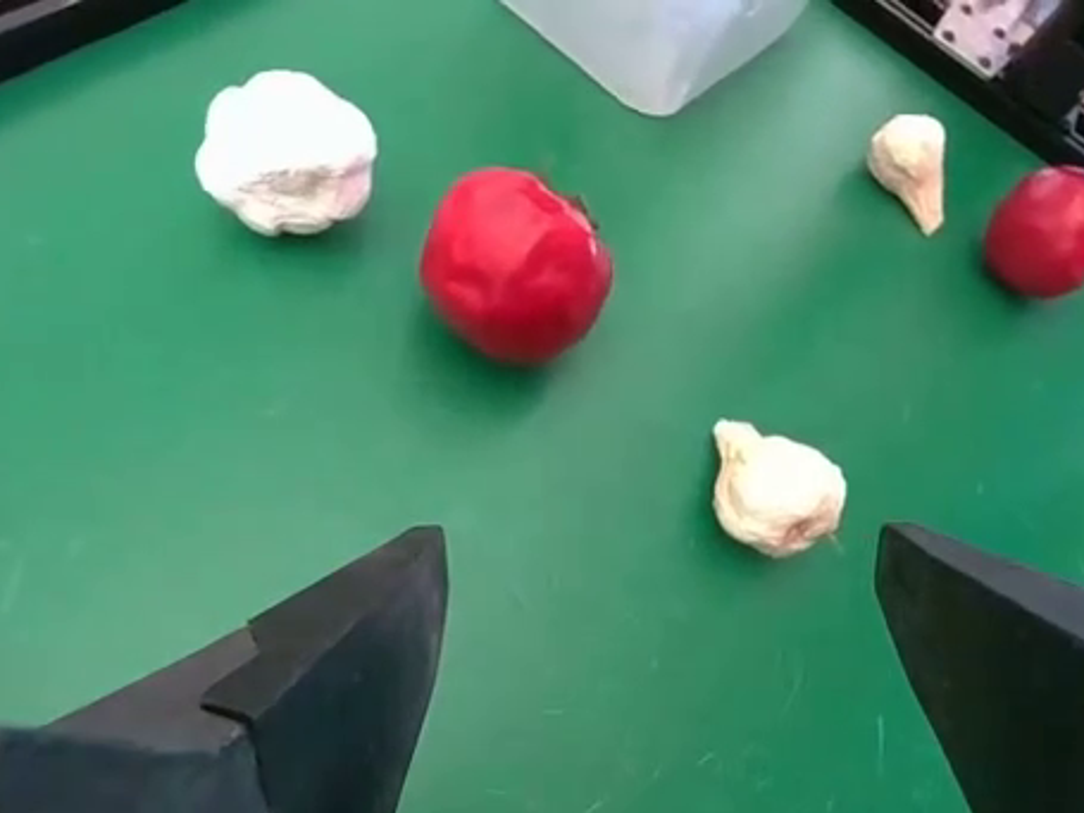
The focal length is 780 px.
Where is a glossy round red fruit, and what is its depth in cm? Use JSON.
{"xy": [515, 253], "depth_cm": 25.5}
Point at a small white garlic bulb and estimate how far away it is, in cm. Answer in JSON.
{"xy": [780, 487], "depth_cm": 27.5}
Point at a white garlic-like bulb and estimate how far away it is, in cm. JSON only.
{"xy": [287, 146], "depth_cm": 26.4}
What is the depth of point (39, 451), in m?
0.24
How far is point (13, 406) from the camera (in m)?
0.24
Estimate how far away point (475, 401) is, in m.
0.29
